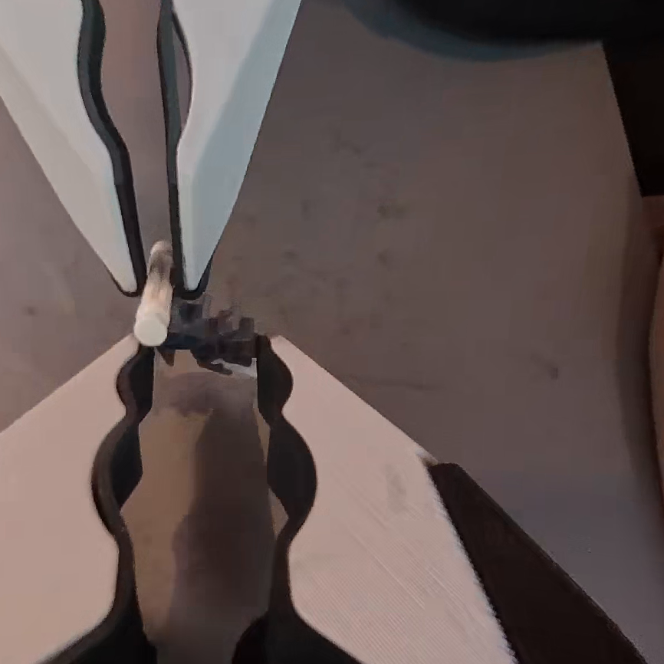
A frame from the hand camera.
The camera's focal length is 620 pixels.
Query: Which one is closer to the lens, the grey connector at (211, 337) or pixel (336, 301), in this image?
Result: The grey connector at (211, 337) is closer.
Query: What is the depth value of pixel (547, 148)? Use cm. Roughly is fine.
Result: I'd estimate 25 cm.
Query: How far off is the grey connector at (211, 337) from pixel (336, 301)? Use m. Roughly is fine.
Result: Best guess: 0.05 m.
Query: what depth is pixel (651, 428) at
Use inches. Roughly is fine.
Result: Approximately 8 in.
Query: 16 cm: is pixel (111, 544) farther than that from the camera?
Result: Nope
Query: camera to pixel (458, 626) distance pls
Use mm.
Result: 71 mm or so.
